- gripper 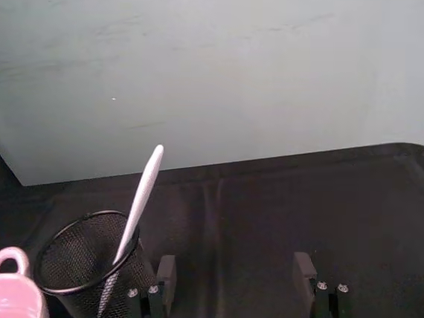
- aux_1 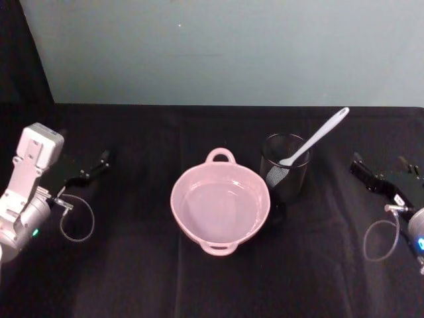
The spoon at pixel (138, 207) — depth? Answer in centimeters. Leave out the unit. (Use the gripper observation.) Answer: 22.4
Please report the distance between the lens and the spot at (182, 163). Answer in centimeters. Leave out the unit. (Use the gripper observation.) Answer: 87.4
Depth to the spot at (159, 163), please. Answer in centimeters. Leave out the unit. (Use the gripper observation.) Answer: 21.3
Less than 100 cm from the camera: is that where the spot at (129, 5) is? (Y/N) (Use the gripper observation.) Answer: Y
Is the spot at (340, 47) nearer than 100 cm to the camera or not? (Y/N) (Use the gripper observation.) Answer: Y
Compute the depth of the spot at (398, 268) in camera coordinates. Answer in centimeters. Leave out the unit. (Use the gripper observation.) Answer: 29.3
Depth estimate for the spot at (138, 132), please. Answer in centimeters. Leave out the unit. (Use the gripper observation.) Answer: 82.1
